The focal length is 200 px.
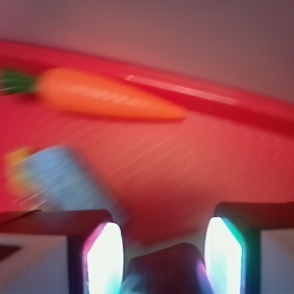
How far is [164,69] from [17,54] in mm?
121

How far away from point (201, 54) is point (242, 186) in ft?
0.362

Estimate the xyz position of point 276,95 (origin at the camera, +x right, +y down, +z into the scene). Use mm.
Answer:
(106, -42, 157)

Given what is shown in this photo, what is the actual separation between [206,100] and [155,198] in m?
0.084

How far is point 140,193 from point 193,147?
54 millimetres

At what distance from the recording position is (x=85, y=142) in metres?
0.156

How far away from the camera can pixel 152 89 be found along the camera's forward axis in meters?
0.156

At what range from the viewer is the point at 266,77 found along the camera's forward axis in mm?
158

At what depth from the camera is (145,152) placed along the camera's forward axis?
155 millimetres

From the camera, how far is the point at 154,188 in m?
0.152

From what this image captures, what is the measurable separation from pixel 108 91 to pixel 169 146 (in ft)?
0.198

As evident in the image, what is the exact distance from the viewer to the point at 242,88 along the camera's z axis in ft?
0.518

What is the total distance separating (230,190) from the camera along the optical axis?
0.497ft

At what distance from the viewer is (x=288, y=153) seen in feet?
0.512

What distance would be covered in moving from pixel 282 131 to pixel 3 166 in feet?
0.733

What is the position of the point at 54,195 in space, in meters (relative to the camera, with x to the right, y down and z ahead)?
(-0.065, 0.034, 0.140)

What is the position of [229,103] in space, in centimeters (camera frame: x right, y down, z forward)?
(6.3, -3.4, 15.2)

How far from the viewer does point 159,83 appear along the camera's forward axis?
0.154m
